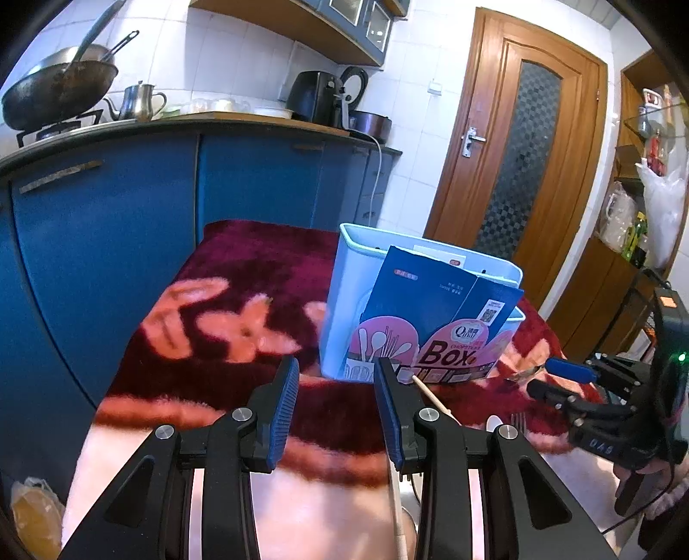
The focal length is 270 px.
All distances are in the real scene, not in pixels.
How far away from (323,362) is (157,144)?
0.45 meters

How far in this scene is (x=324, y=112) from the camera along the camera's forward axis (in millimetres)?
934

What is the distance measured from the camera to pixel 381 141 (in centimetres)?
124.0

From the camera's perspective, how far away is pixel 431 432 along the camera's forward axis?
0.222ft

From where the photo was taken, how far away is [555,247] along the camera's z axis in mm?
1116

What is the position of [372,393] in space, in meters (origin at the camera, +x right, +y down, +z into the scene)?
(0.027, 0.080, 0.203)

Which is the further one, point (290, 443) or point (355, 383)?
point (355, 383)

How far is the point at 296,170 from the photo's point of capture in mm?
709

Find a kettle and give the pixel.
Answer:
(140, 101)

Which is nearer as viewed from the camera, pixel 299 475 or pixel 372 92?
pixel 299 475

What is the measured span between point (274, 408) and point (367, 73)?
178.4 cm

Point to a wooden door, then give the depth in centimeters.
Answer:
(517, 142), 100.1 centimeters

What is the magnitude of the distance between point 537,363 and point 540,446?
0.17 metres

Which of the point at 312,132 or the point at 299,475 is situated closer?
the point at 299,475

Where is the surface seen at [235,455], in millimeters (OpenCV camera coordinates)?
(-28, 43, 58)

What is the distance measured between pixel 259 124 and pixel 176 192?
0.781ft

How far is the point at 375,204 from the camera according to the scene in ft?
4.63

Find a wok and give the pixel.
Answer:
(60, 91)

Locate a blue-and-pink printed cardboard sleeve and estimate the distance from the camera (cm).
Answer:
(435,319), 17.9 cm

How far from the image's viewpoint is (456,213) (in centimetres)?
133.4

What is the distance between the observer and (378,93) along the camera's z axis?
1238mm

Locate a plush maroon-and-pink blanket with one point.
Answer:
(241,267)
